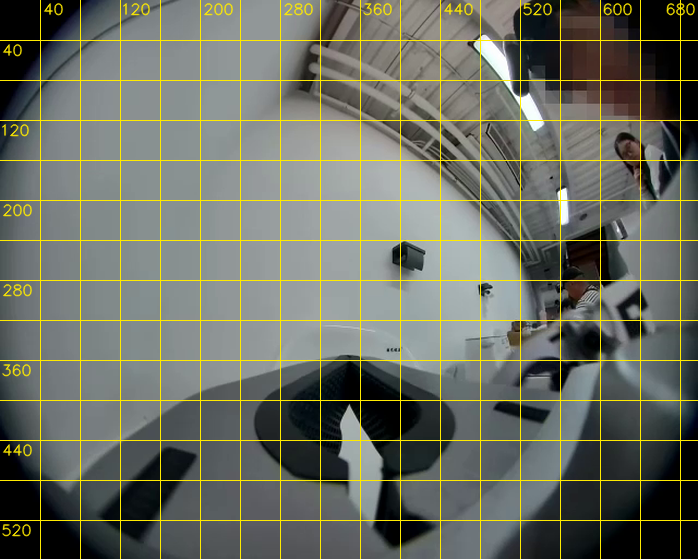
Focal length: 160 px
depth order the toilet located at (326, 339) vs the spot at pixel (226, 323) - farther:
The spot at pixel (226, 323)
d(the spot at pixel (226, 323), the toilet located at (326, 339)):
0.418 metres
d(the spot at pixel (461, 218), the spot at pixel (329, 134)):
1.674 metres
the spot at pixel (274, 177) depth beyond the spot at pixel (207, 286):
0.250 metres
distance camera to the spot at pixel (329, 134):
1.062 metres
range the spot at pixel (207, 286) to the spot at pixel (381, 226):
0.957 metres
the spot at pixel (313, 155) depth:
0.923 metres
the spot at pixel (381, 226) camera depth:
1.004 metres
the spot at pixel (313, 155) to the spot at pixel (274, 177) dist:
0.352 metres
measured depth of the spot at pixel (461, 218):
1.680 metres
